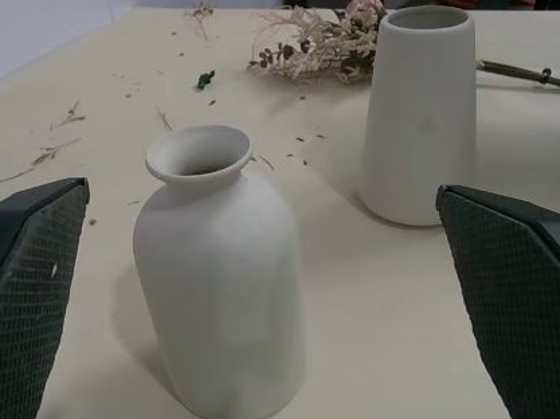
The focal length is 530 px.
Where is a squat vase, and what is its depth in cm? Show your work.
Position in the image: (220, 285)
Opposite edges: (140, 279), (300, 269)
Size in the image = √((300 - 140)² + (279 - 269)²) = 160 px
True size ≈ 6.7 cm
Depth = focal length · true size / size in the image = 530 · 6.7 / 160 = 22.2 cm
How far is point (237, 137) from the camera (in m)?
0.23
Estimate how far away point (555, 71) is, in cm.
52.9
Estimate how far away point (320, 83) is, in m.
0.58
